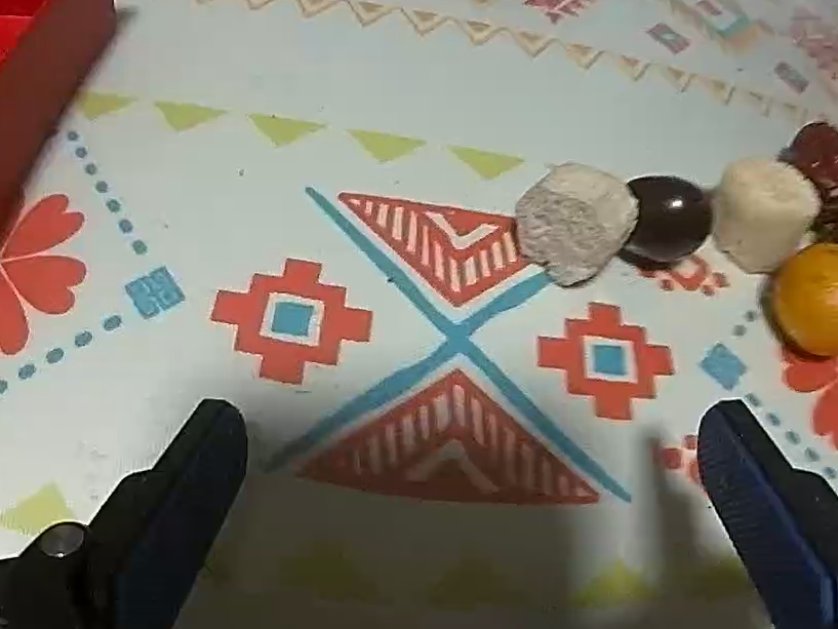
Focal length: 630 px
The dark round fruit at (x=672, y=208), as compared with the orange at (x=826, y=291), is found further to the left in the image.
The side of the image the white chunk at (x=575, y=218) must move toward to reach the orange at (x=826, y=291) is the right.
